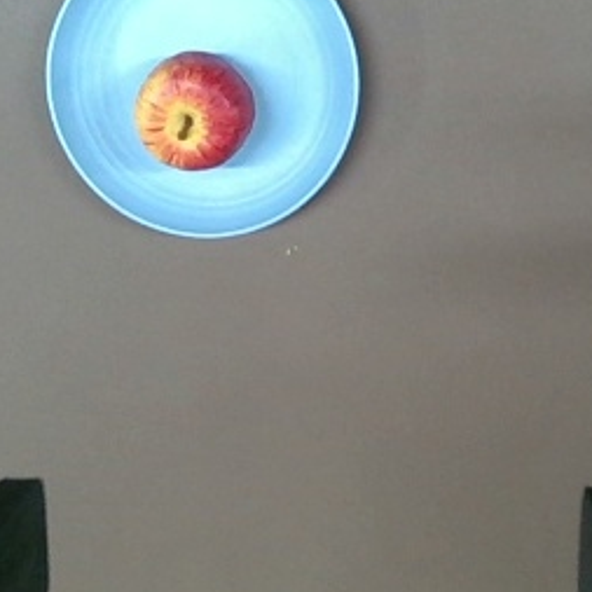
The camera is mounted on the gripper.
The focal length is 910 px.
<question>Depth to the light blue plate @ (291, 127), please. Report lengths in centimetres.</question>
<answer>That's 59.6cm.</answer>
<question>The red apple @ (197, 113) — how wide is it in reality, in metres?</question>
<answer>It measures about 0.070m.</answer>
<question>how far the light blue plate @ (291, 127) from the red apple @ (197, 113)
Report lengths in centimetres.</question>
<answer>Looks like 7.5cm.</answer>
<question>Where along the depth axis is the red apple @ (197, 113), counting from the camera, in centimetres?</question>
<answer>54.1cm, roughly.</answer>
